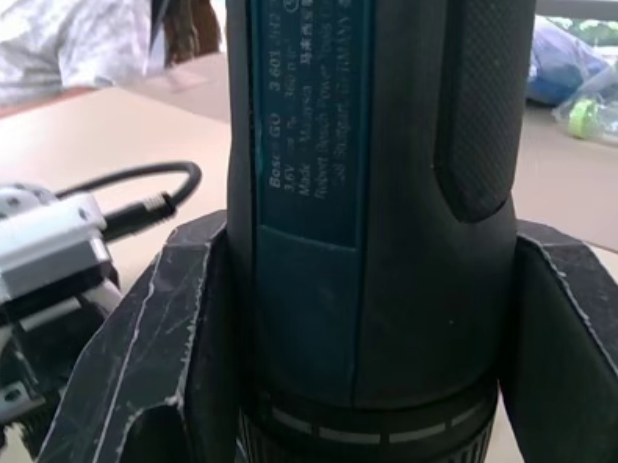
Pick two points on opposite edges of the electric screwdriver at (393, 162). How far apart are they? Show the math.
Physical span ≈ 3.2 cm
Edges: (230, 162), (515, 162)
Apparent span = 515 - 230 = 285 px
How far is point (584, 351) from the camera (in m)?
0.062
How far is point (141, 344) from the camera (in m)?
0.062
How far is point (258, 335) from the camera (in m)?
0.076
